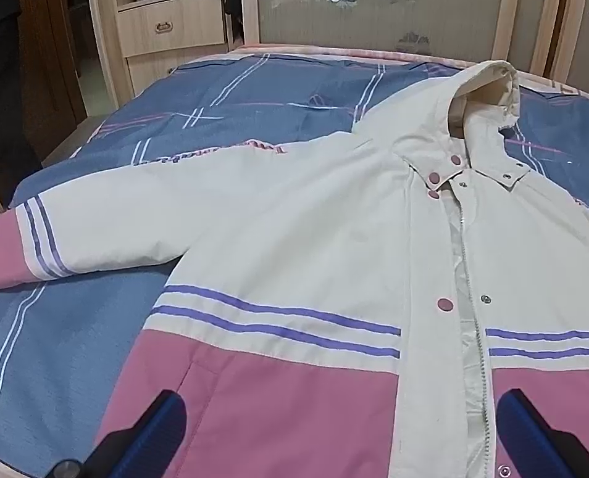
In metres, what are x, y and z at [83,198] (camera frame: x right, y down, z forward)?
(-0.269, -0.057, 0.428)

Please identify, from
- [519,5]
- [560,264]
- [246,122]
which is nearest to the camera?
[560,264]

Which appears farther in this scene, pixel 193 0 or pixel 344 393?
pixel 193 0

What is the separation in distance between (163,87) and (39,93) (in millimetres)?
1484

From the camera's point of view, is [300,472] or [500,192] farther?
[500,192]

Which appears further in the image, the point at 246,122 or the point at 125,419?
the point at 246,122

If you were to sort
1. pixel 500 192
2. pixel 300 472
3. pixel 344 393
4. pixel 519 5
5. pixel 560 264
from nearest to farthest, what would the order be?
pixel 300 472 < pixel 344 393 < pixel 560 264 < pixel 500 192 < pixel 519 5

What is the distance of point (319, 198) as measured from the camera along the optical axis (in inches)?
15.30

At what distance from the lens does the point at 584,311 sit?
288 mm

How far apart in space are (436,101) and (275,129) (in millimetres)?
235

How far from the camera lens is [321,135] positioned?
0.539m

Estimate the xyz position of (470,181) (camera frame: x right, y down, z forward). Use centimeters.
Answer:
(22.6, -8.1, 45.6)

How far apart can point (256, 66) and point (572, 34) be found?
0.970 metres

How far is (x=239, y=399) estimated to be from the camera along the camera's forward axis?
0.244 metres

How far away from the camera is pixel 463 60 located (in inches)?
38.59

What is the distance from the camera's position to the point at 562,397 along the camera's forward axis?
0.754ft

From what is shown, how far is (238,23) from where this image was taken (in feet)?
3.777

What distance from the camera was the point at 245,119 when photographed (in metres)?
0.573

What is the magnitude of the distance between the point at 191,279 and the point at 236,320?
0.177 ft

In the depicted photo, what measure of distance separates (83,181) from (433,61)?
927 mm

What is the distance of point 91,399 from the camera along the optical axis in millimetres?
265

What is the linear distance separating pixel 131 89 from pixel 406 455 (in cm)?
157.7

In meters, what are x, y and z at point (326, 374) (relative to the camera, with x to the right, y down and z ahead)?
(0.023, 0.098, 0.264)
